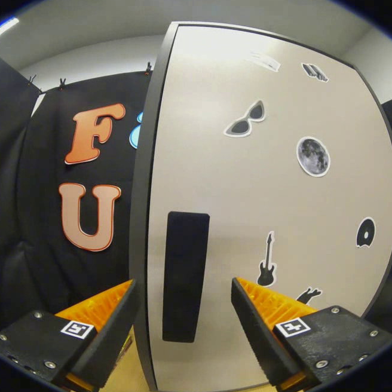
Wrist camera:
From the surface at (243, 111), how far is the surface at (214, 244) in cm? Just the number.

15.2

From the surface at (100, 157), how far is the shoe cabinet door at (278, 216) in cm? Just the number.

74.3

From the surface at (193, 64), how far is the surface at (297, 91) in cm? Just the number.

13.4

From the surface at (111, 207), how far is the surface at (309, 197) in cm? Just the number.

67.4

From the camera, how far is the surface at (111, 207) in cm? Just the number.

68.9

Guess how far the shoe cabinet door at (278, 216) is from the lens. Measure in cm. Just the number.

17.3

